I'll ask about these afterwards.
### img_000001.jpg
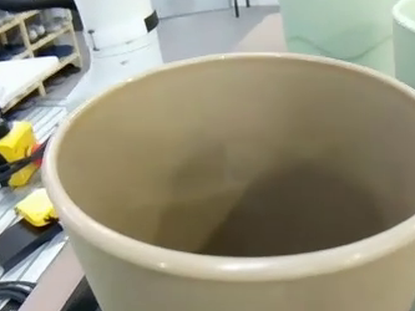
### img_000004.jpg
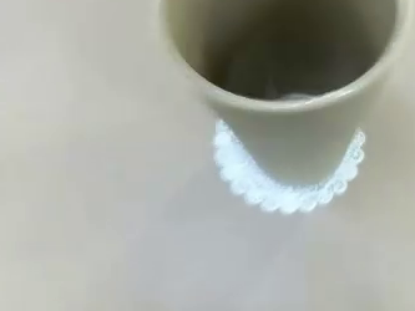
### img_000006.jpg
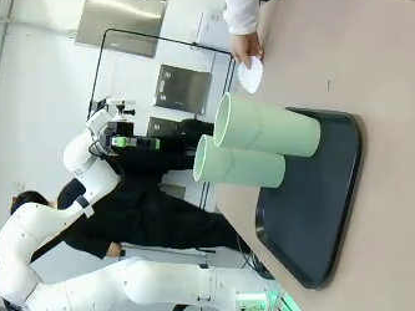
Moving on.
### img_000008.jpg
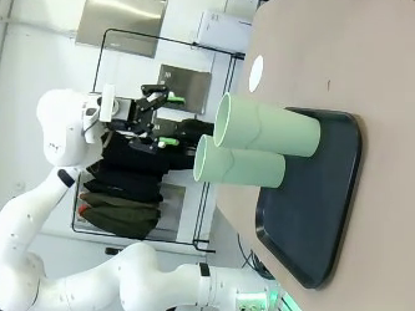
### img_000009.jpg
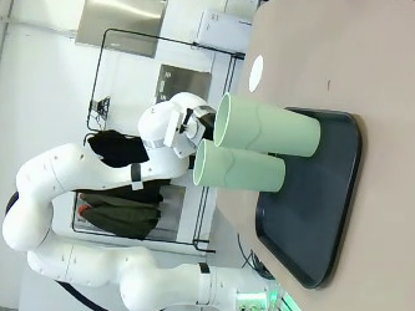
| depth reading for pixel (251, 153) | 81 cm. |
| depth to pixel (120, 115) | 441 cm. |
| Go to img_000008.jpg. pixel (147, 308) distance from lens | 105 cm. |
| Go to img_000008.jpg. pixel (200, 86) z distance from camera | 450 cm. |
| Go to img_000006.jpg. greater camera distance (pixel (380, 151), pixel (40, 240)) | Pixel (40, 240). |
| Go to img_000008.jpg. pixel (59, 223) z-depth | 435 cm. |
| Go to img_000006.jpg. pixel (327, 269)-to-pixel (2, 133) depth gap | 369 cm. |
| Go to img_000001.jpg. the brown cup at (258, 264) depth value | 6 cm. |
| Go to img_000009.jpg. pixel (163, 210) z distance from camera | 459 cm. |
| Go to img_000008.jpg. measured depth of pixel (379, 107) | 56 cm. |
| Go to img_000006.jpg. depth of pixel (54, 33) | 423 cm. |
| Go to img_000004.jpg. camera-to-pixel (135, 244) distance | 30 cm. |
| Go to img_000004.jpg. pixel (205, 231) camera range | 29 cm. |
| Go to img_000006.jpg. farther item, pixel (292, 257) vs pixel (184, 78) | Pixel (184, 78). |
